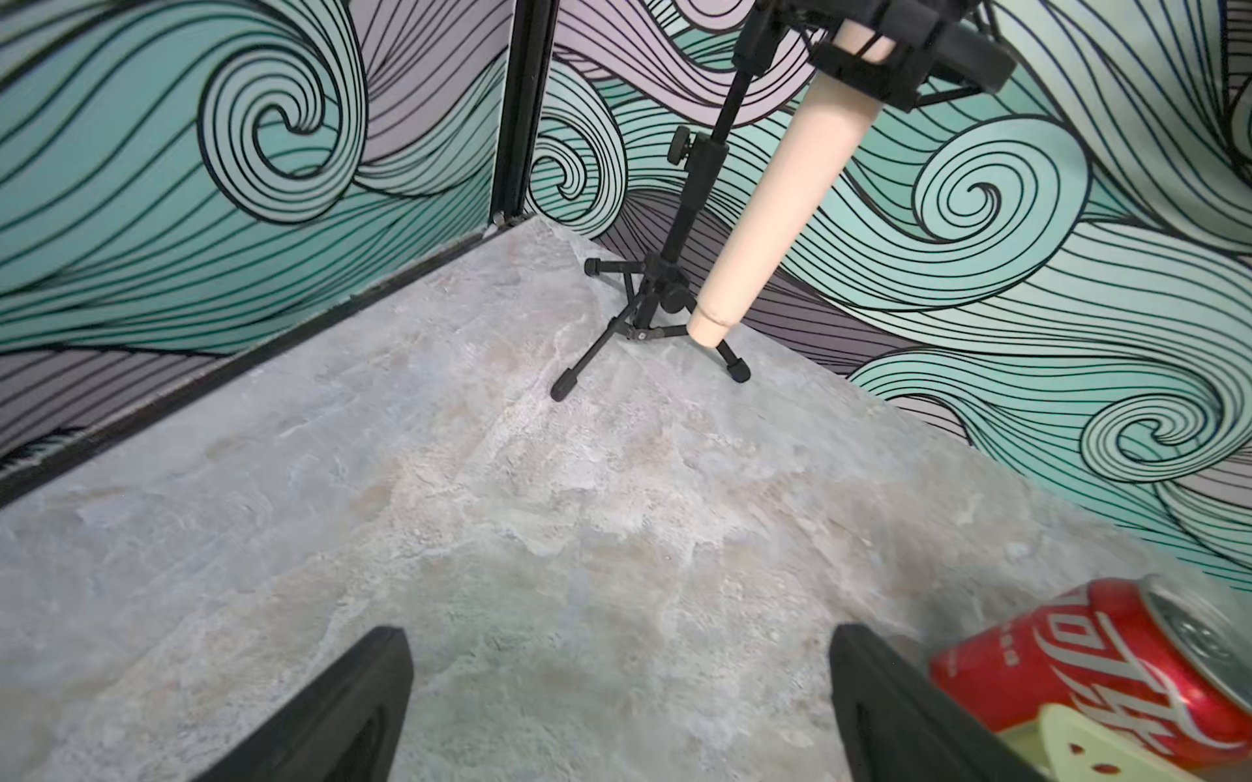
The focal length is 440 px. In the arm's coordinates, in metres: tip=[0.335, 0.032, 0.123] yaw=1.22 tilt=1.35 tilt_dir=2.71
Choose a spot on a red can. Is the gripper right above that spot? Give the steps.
Red can: pixel (1128, 650)
Where the gripper would land: (522, 776)
Offset right in the picture ≈ 0.218 m
Offset up in the picture ≈ 0.031 m
Picture right, in the arm's axes = (cos(yaw), sin(yaw)) = (cos(1.22), sin(1.22)) = (0.344, 0.939)
Picture up, in the arm's axes = (-sin(yaw), cos(yaw)) = (-0.939, 0.344)
Move = offset right × picture right + offset up × picture up = 0.218 × (0.344, 0.939) + 0.031 × (-0.939, 0.344) = (0.046, 0.215) m
Goal = tip + move = (0.335, 0.032) + (0.046, 0.215) = (0.381, 0.247) m
Distance to move = √(0.046² + 0.215²) = 0.220 m
Lined up (within 0.02 m)? 0.220 ≥ 0.02, so no
